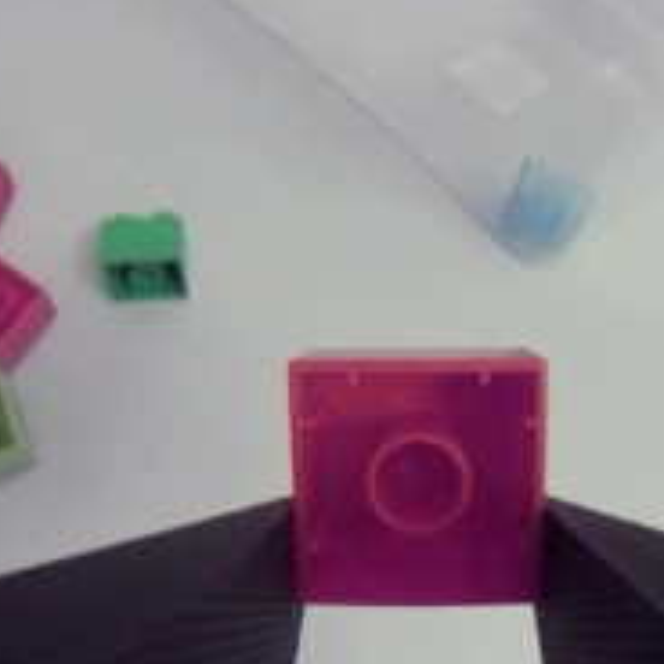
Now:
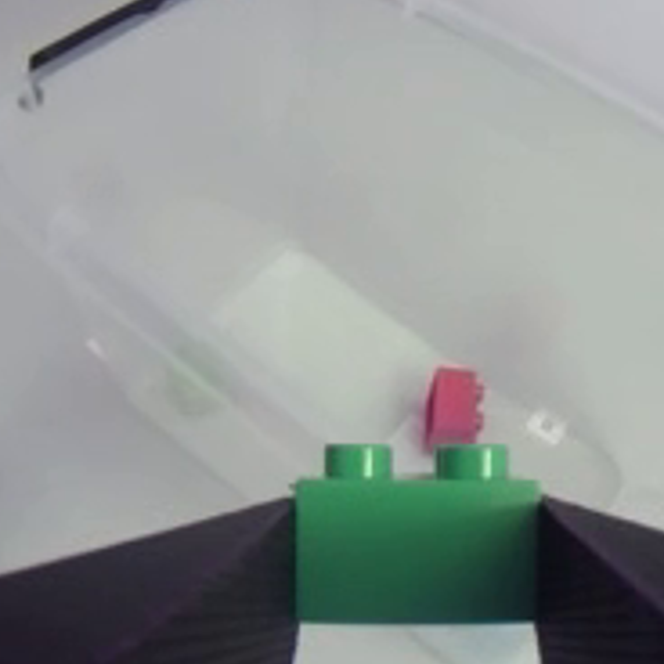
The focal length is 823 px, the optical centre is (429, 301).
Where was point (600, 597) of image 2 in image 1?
on the gripper
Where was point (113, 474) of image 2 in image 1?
[198, 52]
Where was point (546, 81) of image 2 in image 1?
out of view
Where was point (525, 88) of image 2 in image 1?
out of view
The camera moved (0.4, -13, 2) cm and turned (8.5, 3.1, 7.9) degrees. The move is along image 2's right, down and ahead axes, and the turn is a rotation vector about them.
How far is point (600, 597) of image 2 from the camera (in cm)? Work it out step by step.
In image 1: it moves with the camera, so can't triangulate
Estimated depth ≈ 7.1 cm
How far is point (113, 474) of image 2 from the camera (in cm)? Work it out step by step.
In image 1: (198, 52)
Lens distortion: too large to triangulate
Estimated depth ≈ 36.5 cm
